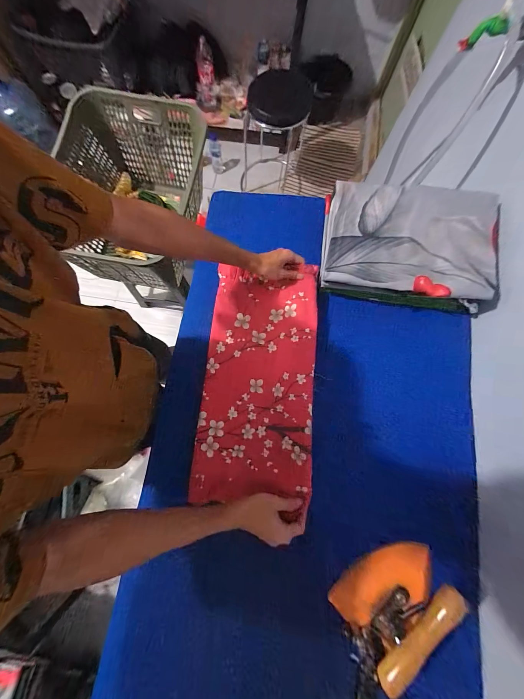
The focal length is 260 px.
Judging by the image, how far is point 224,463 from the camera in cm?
53.7

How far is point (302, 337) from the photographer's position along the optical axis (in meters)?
0.572

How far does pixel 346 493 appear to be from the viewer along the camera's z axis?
24.64 inches

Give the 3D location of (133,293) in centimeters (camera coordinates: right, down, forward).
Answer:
(-68.3, -30.2, 130.6)

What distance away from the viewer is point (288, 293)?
1.975ft

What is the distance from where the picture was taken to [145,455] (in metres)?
1.086

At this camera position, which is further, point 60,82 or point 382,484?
point 60,82

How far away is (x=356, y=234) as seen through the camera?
568 millimetres

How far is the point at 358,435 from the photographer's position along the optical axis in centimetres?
67.3

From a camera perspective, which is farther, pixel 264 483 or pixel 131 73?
pixel 131 73

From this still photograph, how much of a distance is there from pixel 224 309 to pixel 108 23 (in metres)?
1.837

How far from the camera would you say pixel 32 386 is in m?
0.225

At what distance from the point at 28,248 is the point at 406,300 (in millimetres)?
670

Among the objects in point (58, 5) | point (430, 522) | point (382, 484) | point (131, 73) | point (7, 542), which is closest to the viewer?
point (7, 542)

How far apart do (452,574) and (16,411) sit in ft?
2.253

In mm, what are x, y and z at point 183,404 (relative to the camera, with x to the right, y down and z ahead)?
(-187, 122, 600)

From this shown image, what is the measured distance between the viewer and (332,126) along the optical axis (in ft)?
5.185

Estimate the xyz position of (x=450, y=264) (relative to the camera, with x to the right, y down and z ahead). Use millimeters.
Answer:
(383, -179, 555)

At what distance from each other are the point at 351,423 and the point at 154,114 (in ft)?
3.637

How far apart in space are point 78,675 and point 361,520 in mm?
1182

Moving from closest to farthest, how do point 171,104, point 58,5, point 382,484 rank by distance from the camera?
point 382,484
point 171,104
point 58,5

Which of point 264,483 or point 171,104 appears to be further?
point 171,104

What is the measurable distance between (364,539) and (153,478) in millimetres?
441
